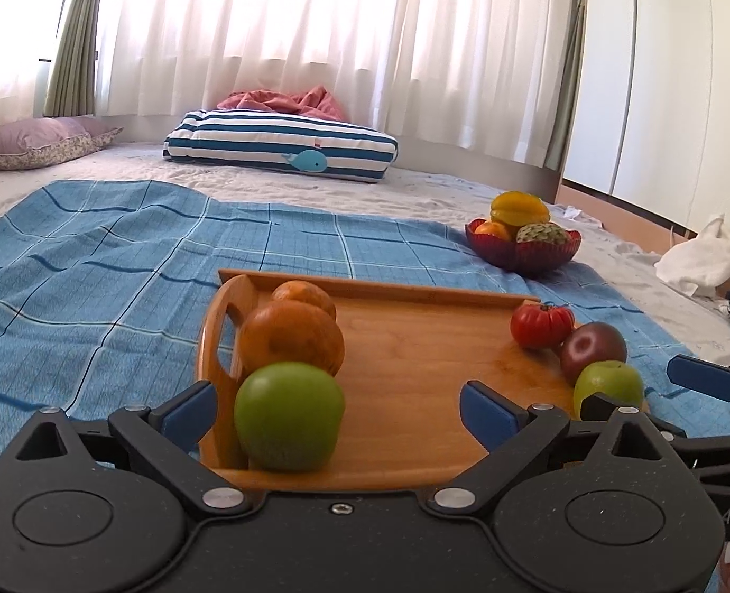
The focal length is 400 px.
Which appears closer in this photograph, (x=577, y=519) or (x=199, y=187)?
(x=577, y=519)

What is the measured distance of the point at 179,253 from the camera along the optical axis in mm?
434

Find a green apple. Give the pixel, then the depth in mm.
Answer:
(288, 415), 178 mm

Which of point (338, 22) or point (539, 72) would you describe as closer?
point (338, 22)

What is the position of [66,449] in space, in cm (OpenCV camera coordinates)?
(-6.4, 3.4, 6.3)

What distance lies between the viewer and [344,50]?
4.901 ft

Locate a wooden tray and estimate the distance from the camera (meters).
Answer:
[412, 378], 0.305 meters

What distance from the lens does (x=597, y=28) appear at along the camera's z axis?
1.240 m

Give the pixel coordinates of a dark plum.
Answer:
(593, 349)

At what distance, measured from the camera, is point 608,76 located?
1244 millimetres

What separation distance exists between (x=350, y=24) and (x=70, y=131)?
1.240 metres

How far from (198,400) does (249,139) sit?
1.126 m

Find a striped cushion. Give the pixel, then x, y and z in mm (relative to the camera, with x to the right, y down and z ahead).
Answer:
[285, 146], at (-234, -448, 1099)

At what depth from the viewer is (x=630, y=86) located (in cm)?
112.1

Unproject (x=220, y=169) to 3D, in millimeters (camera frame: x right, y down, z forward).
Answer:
(-419, -371, 1055)

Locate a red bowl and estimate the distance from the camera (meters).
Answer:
(523,254), 0.619 meters

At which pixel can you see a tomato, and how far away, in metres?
[541, 325], 0.352 metres

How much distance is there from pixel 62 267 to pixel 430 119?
1.663 metres

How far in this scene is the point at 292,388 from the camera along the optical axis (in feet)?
0.610

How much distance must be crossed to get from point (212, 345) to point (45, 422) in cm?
17.1

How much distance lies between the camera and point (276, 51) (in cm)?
145.1

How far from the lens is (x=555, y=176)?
177.7cm

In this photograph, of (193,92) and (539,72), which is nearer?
(193,92)
